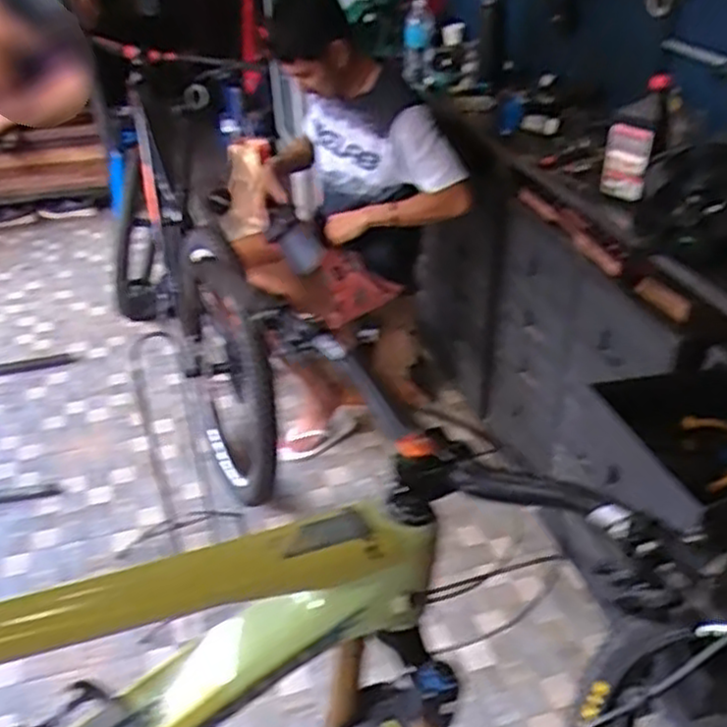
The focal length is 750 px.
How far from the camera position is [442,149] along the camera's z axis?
1.785 metres

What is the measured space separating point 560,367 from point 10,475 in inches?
60.34

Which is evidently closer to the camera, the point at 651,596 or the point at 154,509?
the point at 651,596

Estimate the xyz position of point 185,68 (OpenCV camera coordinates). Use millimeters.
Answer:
(-531, -879, 2236)

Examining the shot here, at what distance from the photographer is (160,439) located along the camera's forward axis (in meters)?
2.221

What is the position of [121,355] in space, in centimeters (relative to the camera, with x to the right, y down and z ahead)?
(-80.8, -2.8, 250.4)

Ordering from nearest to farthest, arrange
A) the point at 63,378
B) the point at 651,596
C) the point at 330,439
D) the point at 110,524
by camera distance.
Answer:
1. the point at 651,596
2. the point at 110,524
3. the point at 330,439
4. the point at 63,378

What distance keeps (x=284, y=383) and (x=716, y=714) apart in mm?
1413

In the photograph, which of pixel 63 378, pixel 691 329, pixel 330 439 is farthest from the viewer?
pixel 63 378

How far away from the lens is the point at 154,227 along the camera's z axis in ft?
9.027

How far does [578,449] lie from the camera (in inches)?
67.23

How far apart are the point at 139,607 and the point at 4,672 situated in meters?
1.214

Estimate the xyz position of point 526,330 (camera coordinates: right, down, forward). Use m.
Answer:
(0.412, -0.083, 1.903)

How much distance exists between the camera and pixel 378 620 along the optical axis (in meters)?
0.678

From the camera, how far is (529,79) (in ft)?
7.224

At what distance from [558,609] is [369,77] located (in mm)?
1344

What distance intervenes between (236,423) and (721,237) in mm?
1358

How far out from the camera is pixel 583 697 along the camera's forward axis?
1278mm

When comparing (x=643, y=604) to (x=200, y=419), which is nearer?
(x=643, y=604)

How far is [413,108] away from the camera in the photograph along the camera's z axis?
1.794 m

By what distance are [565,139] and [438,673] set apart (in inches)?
58.12

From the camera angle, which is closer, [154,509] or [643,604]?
[643,604]

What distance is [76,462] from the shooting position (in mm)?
2150
